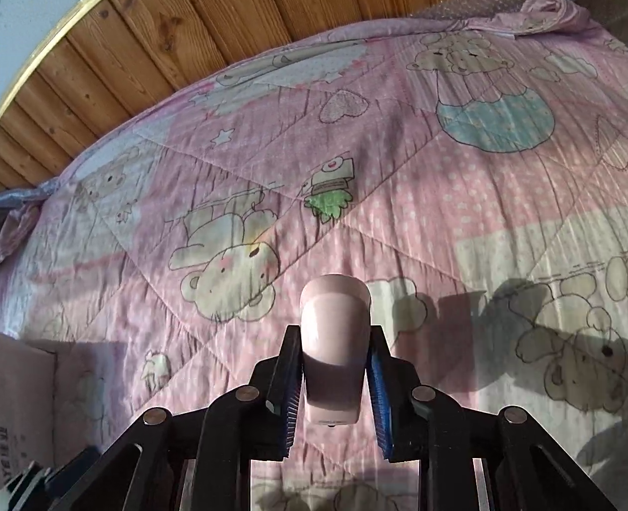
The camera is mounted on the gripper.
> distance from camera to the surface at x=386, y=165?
about 8.5in
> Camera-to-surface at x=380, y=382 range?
about 3.3in
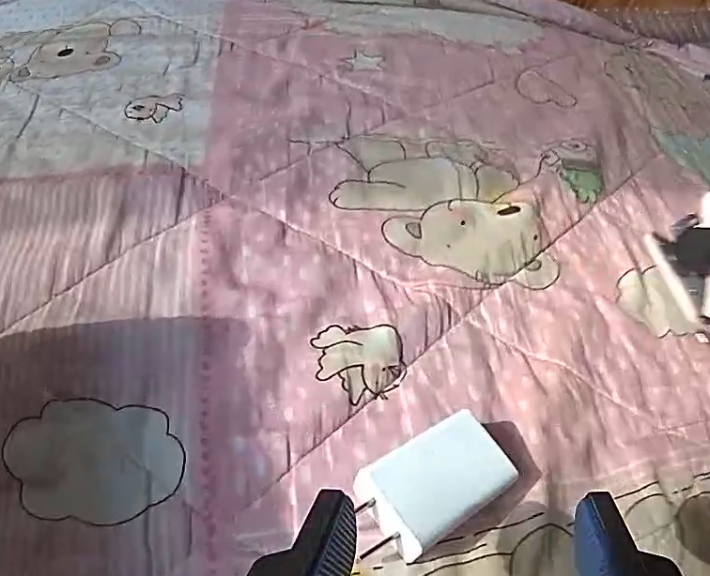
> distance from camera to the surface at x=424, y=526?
about 6.1in
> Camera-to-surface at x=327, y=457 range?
about 7.3in
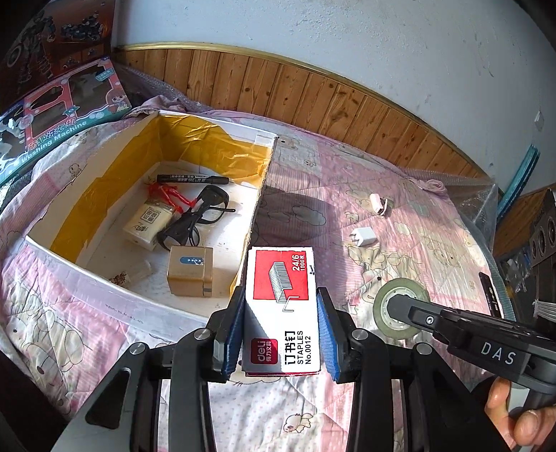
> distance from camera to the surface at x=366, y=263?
about 14.8in
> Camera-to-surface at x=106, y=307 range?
about 6.6in
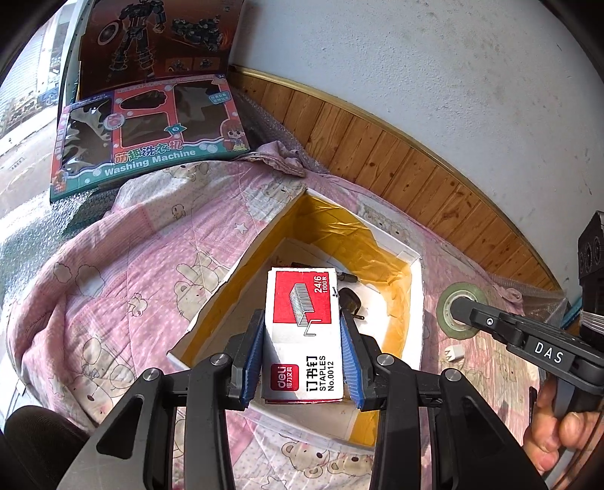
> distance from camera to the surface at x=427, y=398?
about 2.4in
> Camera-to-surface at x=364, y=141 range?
about 23.2in
